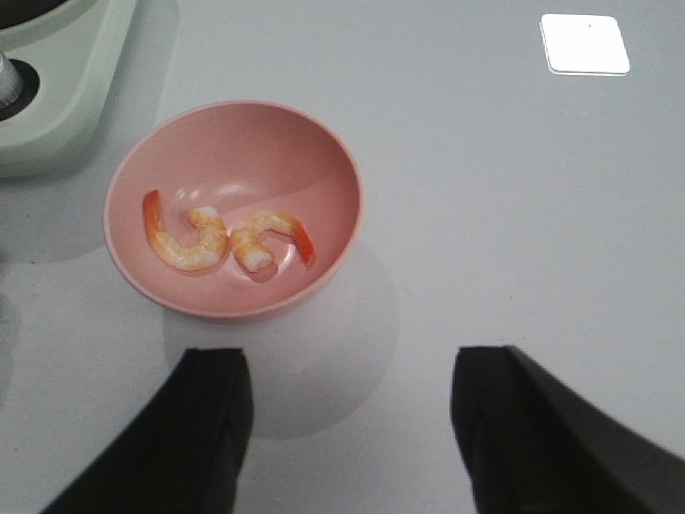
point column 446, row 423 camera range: 28.2 centimetres
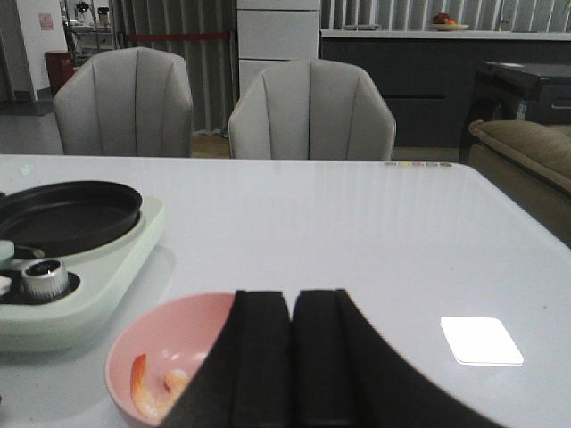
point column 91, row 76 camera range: 157.1 centimetres
